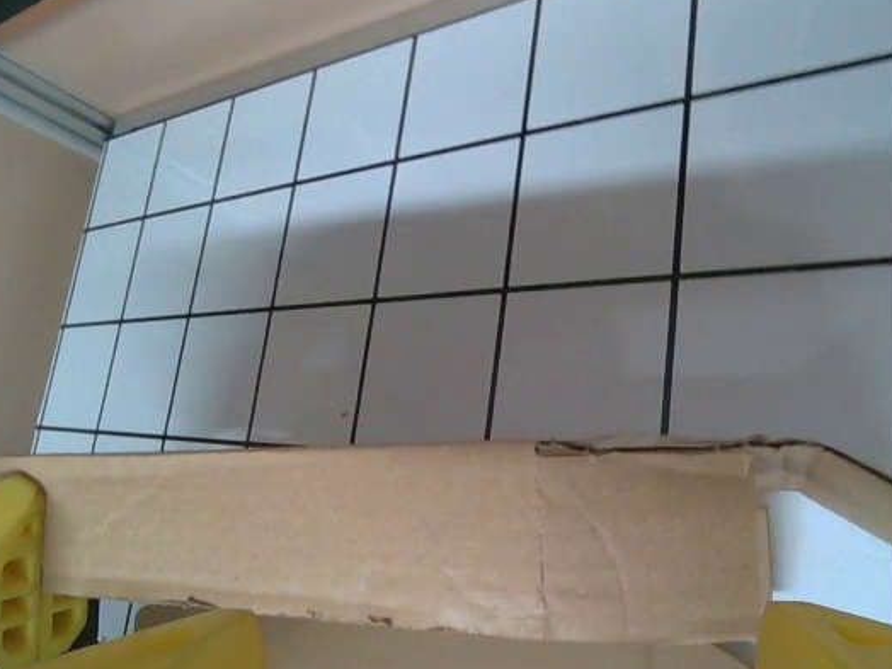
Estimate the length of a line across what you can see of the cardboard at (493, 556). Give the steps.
Real size ≈ 4.5 cm
Edges: (493, 443), (493, 634)
Size in the image = 634 - 443 = 191 px
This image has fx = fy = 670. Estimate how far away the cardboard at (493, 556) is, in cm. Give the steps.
Depth = focal length * real size / size in the image = 670 * 4.5 / 191 = 15.8 cm
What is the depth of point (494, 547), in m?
0.158
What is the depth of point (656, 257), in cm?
34.6
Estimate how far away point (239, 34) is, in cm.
55.8
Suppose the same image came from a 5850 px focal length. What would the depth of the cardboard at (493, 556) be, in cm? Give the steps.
Depth = focal length * real size / size in the image = 5850 * 4.5 / 191 = 137.8 cm
